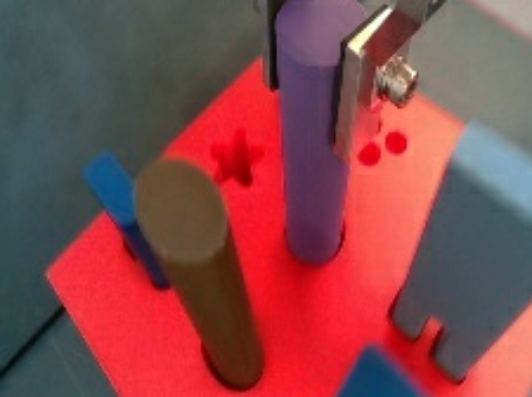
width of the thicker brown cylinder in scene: 2 centimetres
